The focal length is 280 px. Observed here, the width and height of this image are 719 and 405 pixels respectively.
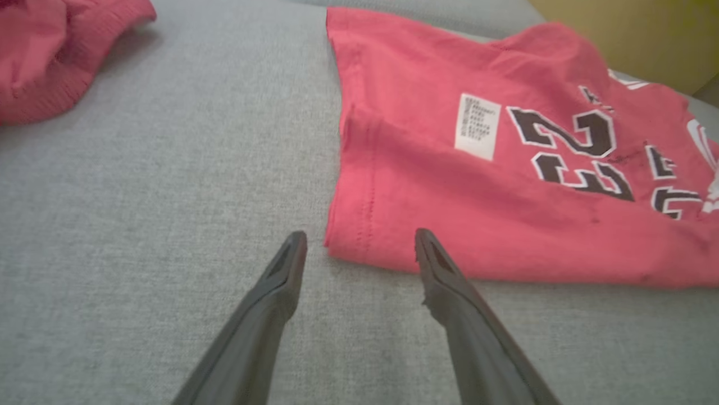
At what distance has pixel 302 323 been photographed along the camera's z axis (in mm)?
117

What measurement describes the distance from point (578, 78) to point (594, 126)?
46 millimetres

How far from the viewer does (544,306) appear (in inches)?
5.52

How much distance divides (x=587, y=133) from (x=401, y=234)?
0.638ft

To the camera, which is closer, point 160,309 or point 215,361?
point 215,361

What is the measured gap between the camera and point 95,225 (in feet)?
0.39

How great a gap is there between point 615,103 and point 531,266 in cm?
23.5

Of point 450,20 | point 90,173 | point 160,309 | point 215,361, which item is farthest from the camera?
point 450,20

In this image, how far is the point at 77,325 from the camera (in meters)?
0.10

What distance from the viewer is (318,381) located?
10.9cm

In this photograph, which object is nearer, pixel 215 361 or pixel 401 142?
pixel 215 361

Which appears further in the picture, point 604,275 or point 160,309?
point 604,275

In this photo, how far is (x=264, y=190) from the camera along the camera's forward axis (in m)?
0.14

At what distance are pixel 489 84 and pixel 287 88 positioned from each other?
16.6cm

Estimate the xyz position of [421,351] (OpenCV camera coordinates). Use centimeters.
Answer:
(2.7, 6.0, 12.0)

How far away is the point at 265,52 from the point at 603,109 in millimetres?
266

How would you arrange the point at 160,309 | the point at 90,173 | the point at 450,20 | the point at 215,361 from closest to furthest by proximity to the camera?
the point at 215,361 < the point at 160,309 < the point at 90,173 < the point at 450,20

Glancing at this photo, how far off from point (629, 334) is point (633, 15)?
0.63m

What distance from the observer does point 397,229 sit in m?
0.13

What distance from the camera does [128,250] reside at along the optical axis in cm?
11.8

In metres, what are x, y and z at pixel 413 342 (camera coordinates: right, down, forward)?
(0.024, 0.057, 0.121)

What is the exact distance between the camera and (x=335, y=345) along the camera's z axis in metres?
0.12

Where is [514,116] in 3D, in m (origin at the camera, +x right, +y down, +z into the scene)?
(0.121, -0.077, 0.211)
